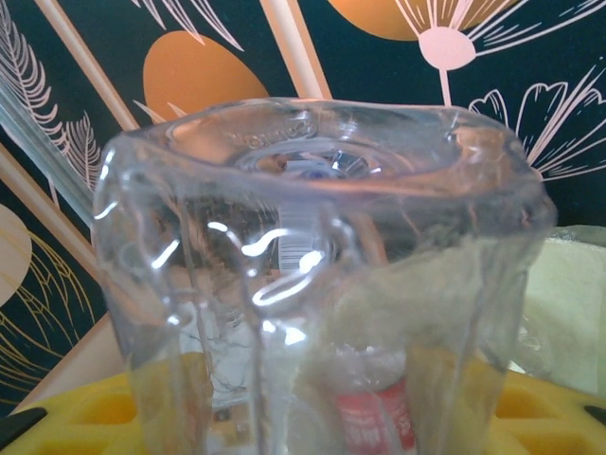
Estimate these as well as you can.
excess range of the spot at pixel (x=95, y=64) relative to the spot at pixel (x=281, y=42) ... 13 cm
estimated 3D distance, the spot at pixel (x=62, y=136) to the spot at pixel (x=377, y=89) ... 63 cm
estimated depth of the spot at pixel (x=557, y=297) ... 30 cm
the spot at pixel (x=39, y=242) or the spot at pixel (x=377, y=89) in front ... the spot at pixel (x=377, y=89)
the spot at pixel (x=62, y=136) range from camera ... 72 cm
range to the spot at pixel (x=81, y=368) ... 80 cm
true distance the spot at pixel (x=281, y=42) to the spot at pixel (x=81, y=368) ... 77 cm
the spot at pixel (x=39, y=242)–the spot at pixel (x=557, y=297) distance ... 87 cm
